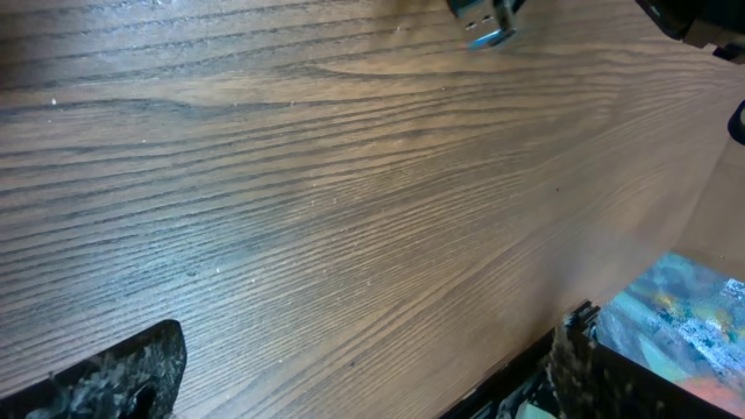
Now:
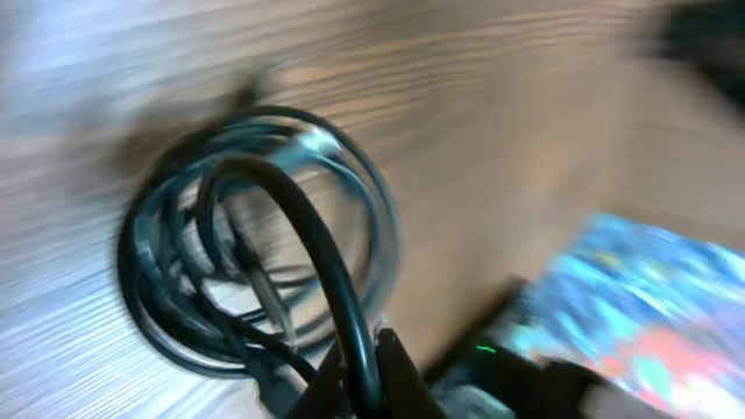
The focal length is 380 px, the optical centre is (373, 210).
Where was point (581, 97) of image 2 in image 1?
[685, 129]
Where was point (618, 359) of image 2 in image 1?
hidden
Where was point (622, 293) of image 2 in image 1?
[670, 336]
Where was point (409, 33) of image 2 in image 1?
[575, 39]
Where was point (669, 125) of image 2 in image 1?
out of view
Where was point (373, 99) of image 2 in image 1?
[531, 99]
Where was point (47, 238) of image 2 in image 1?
[267, 184]
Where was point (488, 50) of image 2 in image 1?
[628, 68]
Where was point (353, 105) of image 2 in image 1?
[516, 102]
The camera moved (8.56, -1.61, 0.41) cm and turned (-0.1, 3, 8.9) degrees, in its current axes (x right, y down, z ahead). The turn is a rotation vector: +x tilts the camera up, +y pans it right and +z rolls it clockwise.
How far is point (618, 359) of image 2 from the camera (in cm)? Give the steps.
Match in image 1: hidden, so can't triangulate
Depth by eye ≈ 100.6 cm
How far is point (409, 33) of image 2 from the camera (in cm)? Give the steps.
Match in image 1: (575, 39)
Lens distortion: small
Without the rotation = (575, 39) rotated by (0.1, -3, -8.9) degrees = (522, 15)
Shift in x = 522 - 409 = 113 px
Pixels from centre = 522 - 373 = 149 px
Depth = (focal length × move right - pixels from centre × move ahead) / shift = (380 × 8.56 - 149 × 0.41) / 113 = (3252.8 - 61.09) / 113 = 3191.71 / 113 = 28.2 cm
